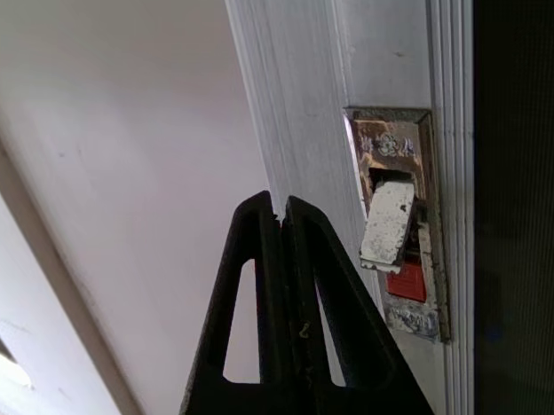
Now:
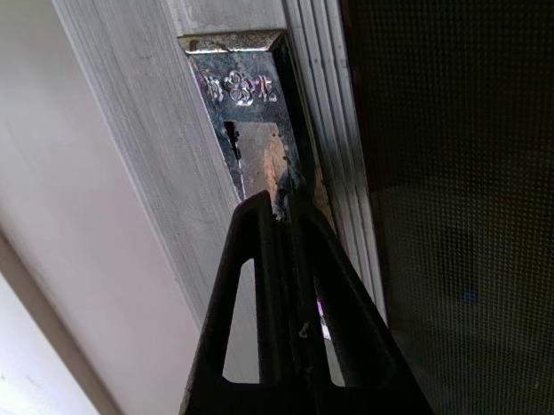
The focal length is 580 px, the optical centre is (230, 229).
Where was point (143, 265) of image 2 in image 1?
[194, 285]
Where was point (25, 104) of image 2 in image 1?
[100, 131]
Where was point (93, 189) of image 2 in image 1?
[155, 211]
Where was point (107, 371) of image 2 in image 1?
[142, 387]
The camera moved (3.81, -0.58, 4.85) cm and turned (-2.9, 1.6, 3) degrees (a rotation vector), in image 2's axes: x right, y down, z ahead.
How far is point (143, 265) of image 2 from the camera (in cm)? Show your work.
Same point in image 1: (194, 285)
Lens distortion: small
Corrected for the turn = (194, 285) rotated by (2.9, -1.6, -3) degrees = (180, 258)
Parallax in x = 180 - 143 = 37 px
Pixels from centre = 180 - 230 = -50 px
Depth = (focal length * move right - pixels from centre * move ahead) / parallax = (580 * 3.81 - (-50) * 4.85) / 37 = (2209.8 - (-242.5)) / 37 = 2452.3 / 37 = 66.3 cm
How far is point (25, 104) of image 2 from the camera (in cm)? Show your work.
Same point in image 1: (100, 131)
Lens distortion: small
Corrected for the turn = (100, 131) rotated by (2.9, -1.6, -3) degrees = (76, 107)
Parallax in x = 76 - 25 = 51 px
Pixels from centre = 76 - 230 = -154 px
Depth = (focal length * move right - pixels from centre * move ahead) / parallax = (580 * 3.81 - (-154) * 4.85) / 51 = (2209.8 - (-746.9)) / 51 = 2956.7 / 51 = 58.0 cm
